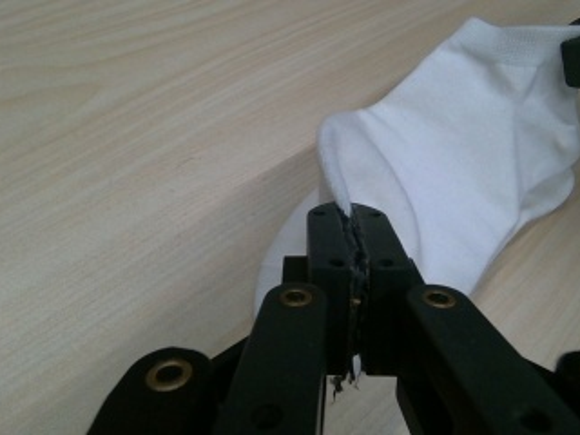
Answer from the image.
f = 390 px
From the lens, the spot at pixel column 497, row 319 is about 17.0 centimeters away.
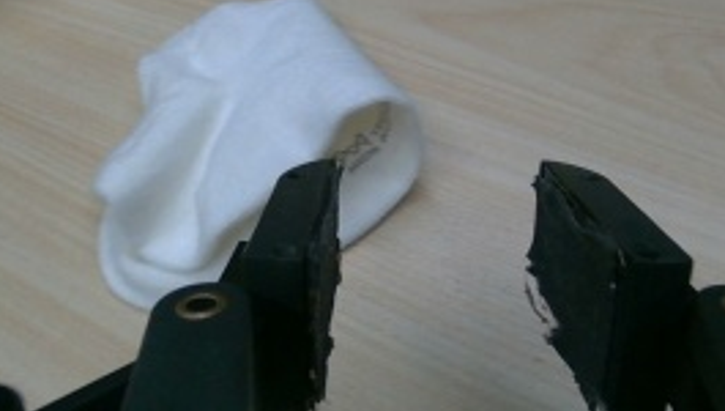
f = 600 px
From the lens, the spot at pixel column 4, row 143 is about 19.9 centimeters away.
